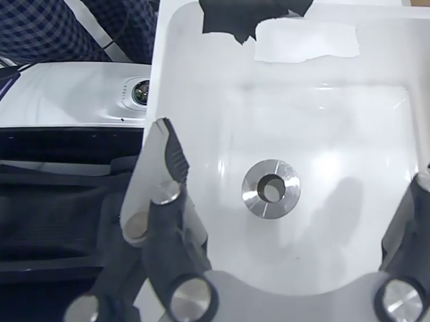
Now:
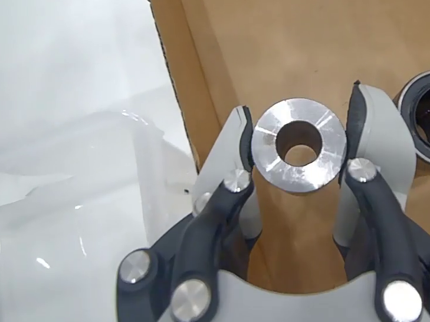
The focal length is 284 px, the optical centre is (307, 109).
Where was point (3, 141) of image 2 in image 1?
hidden
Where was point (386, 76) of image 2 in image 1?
out of view
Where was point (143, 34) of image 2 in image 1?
out of view
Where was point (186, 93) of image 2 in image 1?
out of view
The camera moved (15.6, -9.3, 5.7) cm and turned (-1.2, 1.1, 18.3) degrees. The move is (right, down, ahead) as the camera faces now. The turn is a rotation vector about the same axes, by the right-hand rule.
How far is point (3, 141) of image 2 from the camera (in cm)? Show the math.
Same point in image 1: hidden, so can't triangulate
Depth by eye ≈ 21.8 cm
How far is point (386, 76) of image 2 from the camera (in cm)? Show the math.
Same point in image 1: out of view, so can't triangulate
Depth by eye ≈ 21.4 cm
